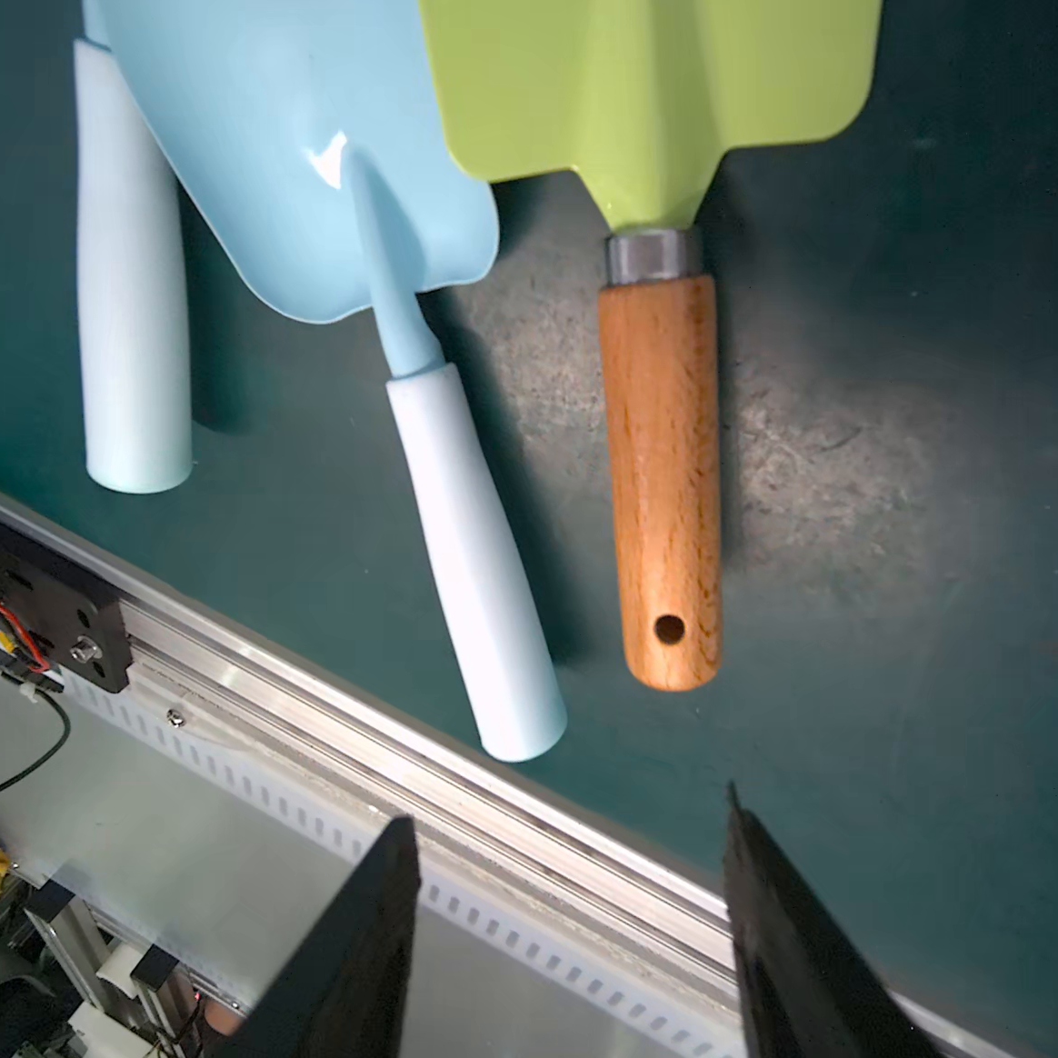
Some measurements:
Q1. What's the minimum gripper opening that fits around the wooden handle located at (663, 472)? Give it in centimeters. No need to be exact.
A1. About 2 cm

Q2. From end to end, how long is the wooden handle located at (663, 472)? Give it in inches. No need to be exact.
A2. About 3 in

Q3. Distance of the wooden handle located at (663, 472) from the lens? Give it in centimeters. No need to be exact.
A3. About 12 cm

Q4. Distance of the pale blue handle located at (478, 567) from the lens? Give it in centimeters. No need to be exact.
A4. About 15 cm

